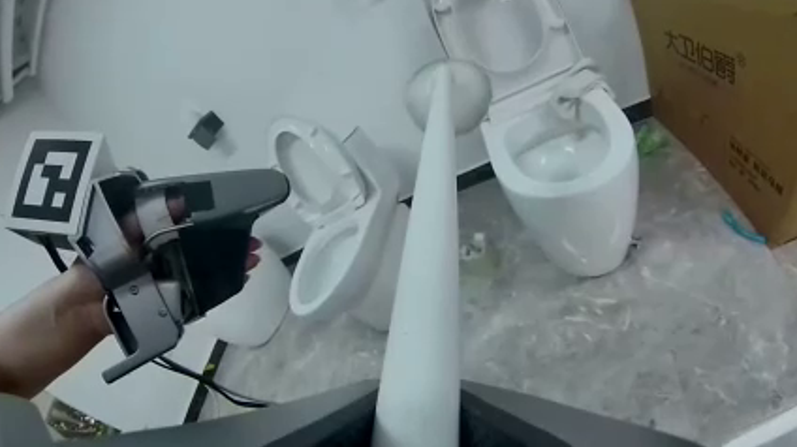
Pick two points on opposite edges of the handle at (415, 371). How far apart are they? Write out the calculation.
True size ~ 2.7 cm
Opposite edges: (381, 367), (458, 376)
Size in the image = sqrt((458 - 381)**2 + (376 - 367)**2) = 78 px
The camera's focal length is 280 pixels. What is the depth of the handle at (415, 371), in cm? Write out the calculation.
Distance = focal length * true size / size in the image = 280 * 2.7 / 78 = 9.7 cm
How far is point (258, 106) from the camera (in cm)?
120.2
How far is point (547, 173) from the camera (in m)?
0.88
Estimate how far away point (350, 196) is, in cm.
105.9
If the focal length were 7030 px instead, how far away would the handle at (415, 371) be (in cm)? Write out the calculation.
Distance = focal length * true size / size in the image = 7030 * 2.7 / 78 = 243.3 cm
